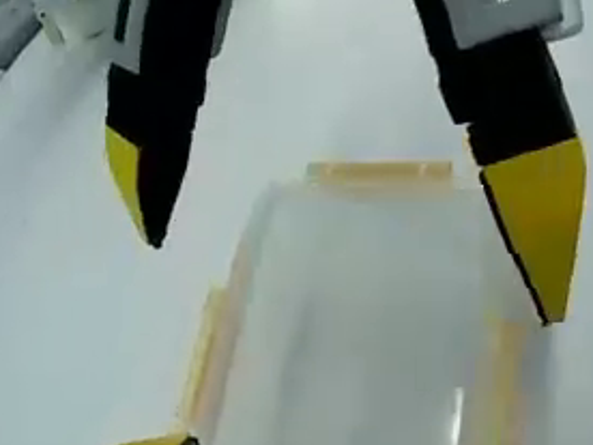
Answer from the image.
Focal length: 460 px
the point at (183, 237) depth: 321mm.
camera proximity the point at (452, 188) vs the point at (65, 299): The point at (452, 188).
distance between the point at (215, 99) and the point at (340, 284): 233mm.
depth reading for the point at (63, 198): 432mm.
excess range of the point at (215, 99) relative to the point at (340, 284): 154mm.
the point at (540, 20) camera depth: 69mm.
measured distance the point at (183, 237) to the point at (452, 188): 187mm.
